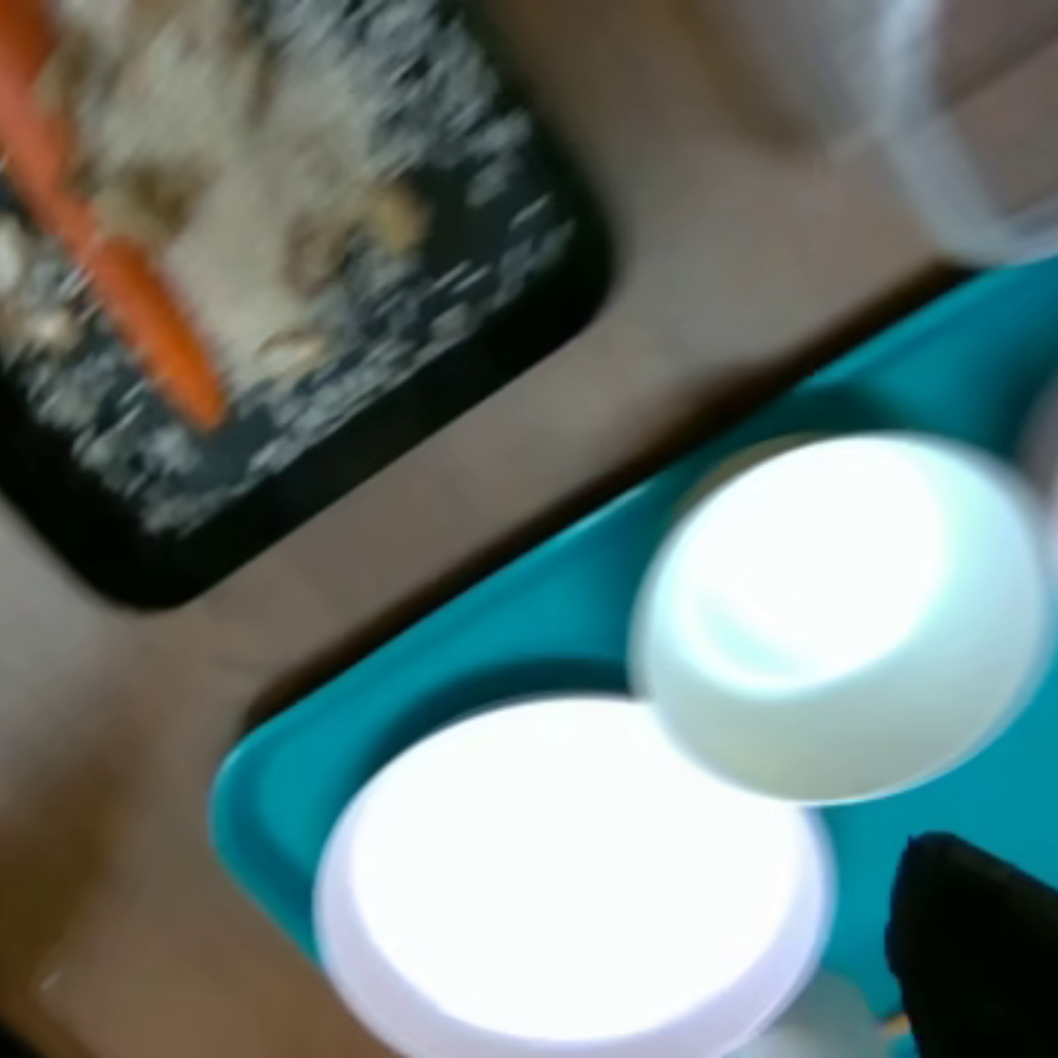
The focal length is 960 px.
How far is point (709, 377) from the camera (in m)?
0.298
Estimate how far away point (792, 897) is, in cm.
35.5
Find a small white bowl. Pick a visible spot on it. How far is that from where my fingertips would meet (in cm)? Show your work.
Where the fingertips would meet: pixel (432, 869), depth ≈ 9.5 cm
Small white bowl: pixel (844, 618), depth ≈ 32.2 cm
Ahead = object depth - fingertip depth = 32.2 - 9.5 = 22.7 cm
Right of the fingertips ≈ 13.7 cm
Down from the fingertips ≈ -0.4 cm
Distance = √(ahead² + right² + down²) = √(22.7² + 13.7² + (-0.4)²) = 26.5 cm
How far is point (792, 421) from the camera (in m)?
0.294
